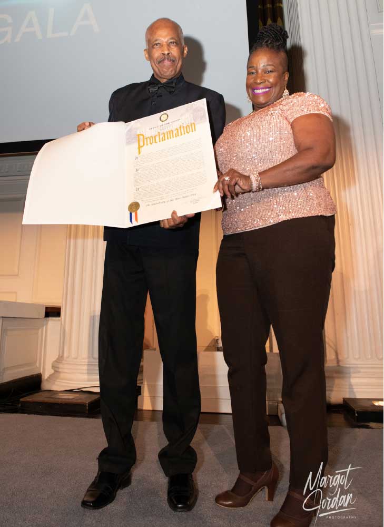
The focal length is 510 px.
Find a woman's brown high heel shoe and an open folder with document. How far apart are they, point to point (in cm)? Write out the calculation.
Woman's brown high heel shoe: at (255, 488), depth ≈ 175.9 cm
Open folder with document: at (127, 172), depth ≈ 187.3 cm
Difference in the image plane ≈ 119.7 cm
Depth difference = 187.3 - 175.9 = 11.4 cm
Total distance = √(difference in the image plane² + depth difference²) = √(119.7² + 11.4²) = 120.2 cm
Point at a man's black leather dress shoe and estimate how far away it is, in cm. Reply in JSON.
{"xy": [104, 489], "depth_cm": 177.8}
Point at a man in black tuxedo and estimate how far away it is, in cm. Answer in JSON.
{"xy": [166, 288], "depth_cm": 189.6}
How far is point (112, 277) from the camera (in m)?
1.923
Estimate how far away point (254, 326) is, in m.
1.772
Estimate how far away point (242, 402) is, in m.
1.769
